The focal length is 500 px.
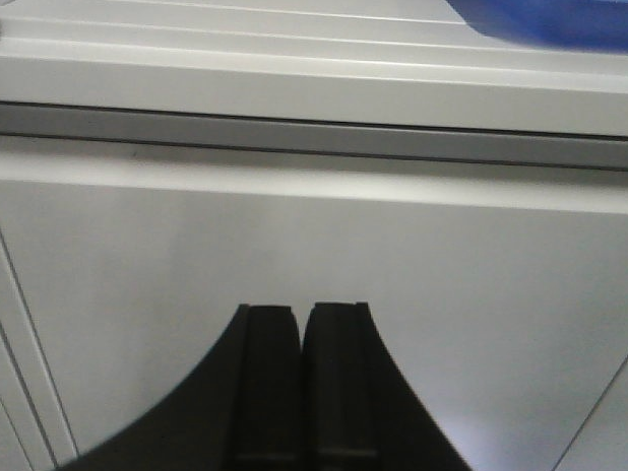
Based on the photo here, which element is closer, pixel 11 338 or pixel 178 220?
pixel 178 220

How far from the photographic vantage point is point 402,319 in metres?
0.34

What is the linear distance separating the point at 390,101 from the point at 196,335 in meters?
0.21

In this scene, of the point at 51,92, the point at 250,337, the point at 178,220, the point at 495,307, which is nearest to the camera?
the point at 250,337

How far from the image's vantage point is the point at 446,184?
0.29m

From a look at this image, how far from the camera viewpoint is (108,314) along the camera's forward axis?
33.8cm

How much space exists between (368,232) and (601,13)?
16.6 centimetres

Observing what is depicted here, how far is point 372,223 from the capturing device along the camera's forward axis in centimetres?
29.2

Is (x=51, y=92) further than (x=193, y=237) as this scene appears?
No

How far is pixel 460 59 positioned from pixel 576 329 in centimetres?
20.7

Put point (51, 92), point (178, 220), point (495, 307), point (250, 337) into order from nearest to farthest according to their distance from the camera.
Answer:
1. point (250, 337)
2. point (51, 92)
3. point (178, 220)
4. point (495, 307)

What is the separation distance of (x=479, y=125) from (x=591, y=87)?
2.15 inches

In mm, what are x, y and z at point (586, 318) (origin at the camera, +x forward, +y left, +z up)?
(343, -181, -55)

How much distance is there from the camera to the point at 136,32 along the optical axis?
0.852 feet

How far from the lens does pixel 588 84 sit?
0.814 feet

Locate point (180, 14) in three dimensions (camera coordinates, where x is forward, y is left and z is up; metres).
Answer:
(0.287, 0.078, 0.129)

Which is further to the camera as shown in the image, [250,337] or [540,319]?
[540,319]

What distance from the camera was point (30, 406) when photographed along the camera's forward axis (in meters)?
0.41

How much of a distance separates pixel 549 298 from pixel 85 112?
0.30 metres

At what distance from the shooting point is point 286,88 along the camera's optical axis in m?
0.24

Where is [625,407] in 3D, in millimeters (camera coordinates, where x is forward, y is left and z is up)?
(406, -243, -134)

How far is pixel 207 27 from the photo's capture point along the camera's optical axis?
0.897 feet
